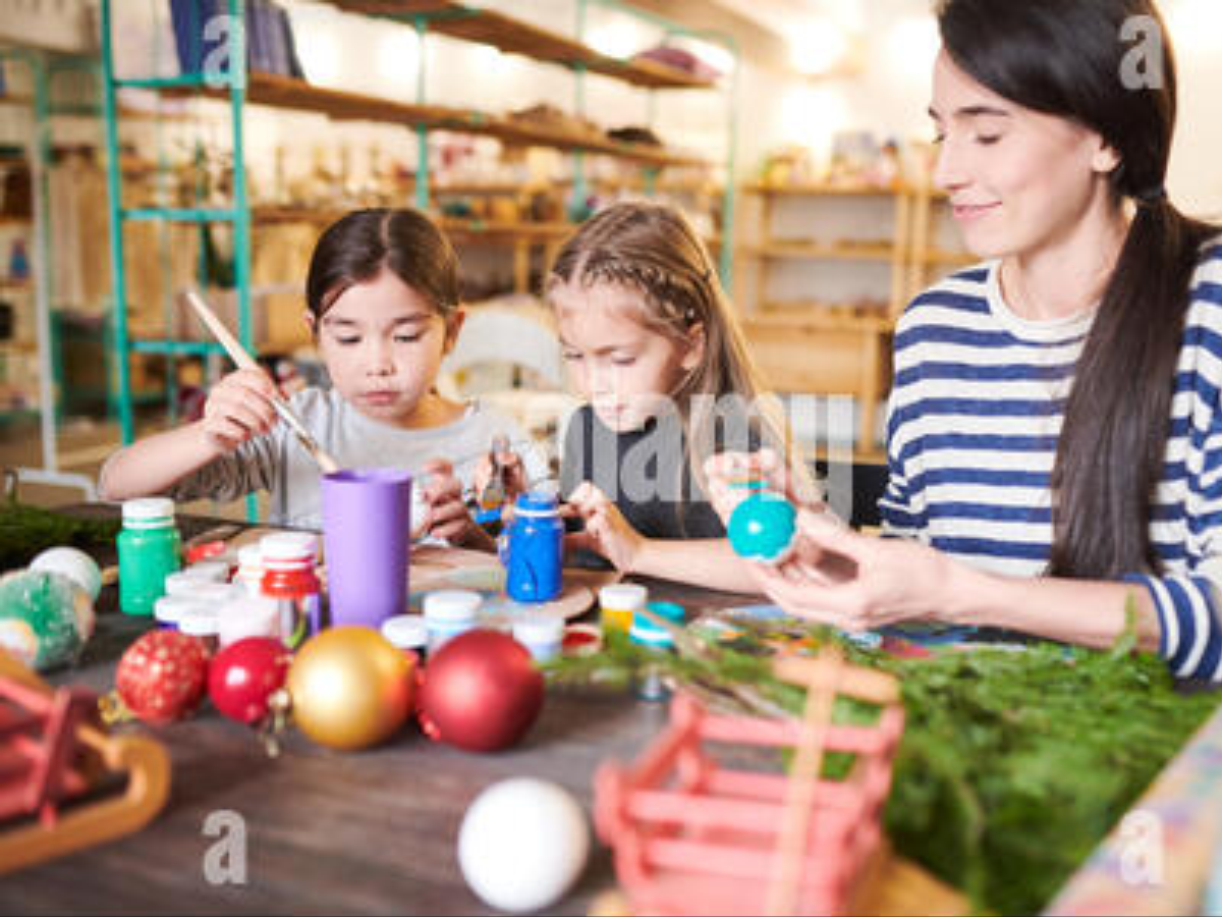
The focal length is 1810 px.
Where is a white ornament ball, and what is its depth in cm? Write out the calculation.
Position in the image: (523, 845)
Endpoints: (490, 903), (554, 787)
Size in pixels = sqrt((554 - 490)^2 + (903 - 787)^2) = 132 px
Physical size ≈ 7.6 cm
Distance from the camera = focal length * physical size / size in pixels = 1810 * 7.6 / 132 = 104.2 cm
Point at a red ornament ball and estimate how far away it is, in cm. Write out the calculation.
Position in the image: (481, 692)
Endpoints: (420, 719), (536, 667)
Size in pixels = sqrt((536 - 420)^2 + (719 - 667)^2) = 127 px
Physical size ≈ 8.3 cm
Distance from the camera = focal length * physical size / size in pixels = 1810 * 8.3 / 127 = 118.3 cm
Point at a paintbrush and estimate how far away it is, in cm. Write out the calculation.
Position in the image: (252, 365)
Endpoints: (187, 294), (334, 472)
Size in pixels = sqrt((334 - 187)^2 + (472 - 294)^2) = 231 px
Physical size ≈ 19.5 cm
Distance from the camera = focal length * physical size / size in pixels = 1810 * 19.5 / 231 = 152.8 cm
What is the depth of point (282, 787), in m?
1.156
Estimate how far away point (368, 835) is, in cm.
109.4
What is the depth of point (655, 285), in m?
1.973
